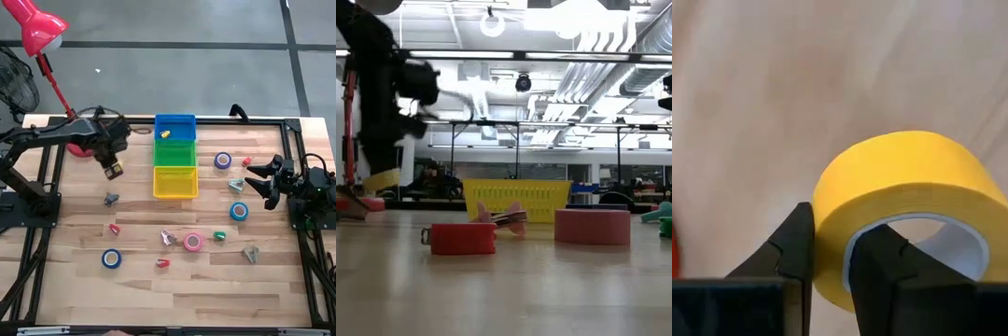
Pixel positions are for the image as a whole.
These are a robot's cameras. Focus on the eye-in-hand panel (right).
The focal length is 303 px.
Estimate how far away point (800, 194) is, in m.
0.17
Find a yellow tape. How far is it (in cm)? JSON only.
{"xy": [916, 213], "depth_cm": 7.8}
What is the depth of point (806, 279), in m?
0.07
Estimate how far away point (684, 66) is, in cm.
16.0
